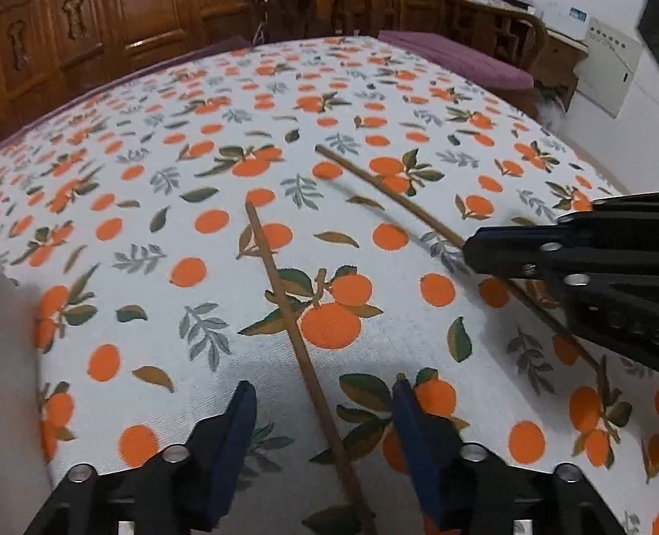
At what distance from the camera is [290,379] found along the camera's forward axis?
0.454 ft

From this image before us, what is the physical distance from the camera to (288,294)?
166 millimetres

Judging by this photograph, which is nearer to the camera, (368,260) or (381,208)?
(368,260)

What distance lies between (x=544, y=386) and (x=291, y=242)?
0.511 ft

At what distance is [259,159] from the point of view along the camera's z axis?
242 mm

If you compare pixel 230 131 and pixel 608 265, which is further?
pixel 230 131

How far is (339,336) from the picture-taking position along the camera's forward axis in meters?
0.152

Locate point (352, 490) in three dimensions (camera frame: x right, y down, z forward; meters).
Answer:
(0.009, 0.085, 0.109)

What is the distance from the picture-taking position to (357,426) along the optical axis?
12.6 cm

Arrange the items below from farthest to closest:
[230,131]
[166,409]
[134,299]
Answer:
[230,131]
[134,299]
[166,409]

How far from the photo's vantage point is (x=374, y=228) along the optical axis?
197 mm

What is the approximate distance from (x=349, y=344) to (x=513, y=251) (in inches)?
3.29

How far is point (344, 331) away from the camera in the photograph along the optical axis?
0.154 metres

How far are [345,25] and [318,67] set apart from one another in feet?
1.490

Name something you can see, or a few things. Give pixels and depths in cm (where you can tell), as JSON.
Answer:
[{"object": "cloth", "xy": [150, 281], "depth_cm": 17.0}, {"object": "tray", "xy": [5, 370]}]

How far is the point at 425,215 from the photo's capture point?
20.0 cm

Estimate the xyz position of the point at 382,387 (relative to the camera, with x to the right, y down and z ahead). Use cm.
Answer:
(2.3, 5.1, 13.7)

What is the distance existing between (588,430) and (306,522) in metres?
0.144
